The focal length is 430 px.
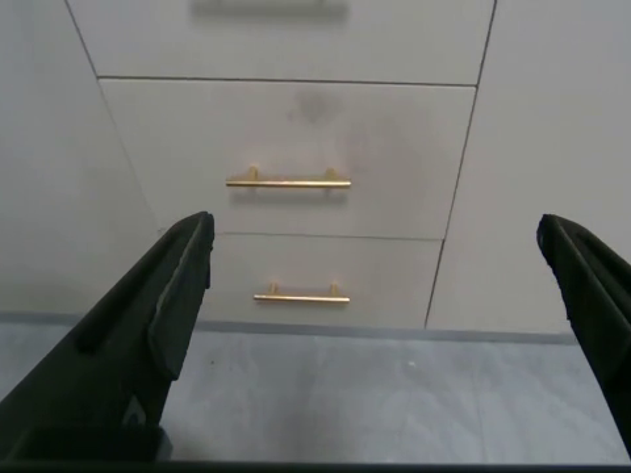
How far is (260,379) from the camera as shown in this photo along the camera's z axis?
0.754 m

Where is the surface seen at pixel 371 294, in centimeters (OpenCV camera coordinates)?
(9.2, 9.6, 69.6)

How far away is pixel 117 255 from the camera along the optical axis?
678mm

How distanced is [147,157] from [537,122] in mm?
456

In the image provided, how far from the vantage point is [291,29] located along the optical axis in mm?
411

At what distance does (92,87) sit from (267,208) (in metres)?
0.238

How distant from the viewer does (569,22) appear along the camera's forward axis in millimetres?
377

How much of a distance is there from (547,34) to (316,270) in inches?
16.75

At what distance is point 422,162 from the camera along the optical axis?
502 mm

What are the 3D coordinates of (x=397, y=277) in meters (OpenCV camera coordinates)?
(0.128, 0.064, 0.655)

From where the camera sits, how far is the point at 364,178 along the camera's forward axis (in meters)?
0.526

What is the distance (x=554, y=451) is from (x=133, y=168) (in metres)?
0.747

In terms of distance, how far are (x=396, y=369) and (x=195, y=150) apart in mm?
497

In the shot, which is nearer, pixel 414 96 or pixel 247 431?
pixel 414 96

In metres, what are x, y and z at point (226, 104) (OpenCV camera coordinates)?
(-0.096, -0.144, 0.473)

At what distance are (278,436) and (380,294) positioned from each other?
0.285 metres

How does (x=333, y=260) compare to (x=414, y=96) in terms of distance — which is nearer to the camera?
(x=414, y=96)

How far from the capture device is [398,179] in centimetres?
52.3

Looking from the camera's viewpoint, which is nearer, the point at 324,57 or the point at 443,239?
the point at 324,57

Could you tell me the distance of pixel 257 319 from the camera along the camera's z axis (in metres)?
0.776

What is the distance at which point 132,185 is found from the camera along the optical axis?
572 mm
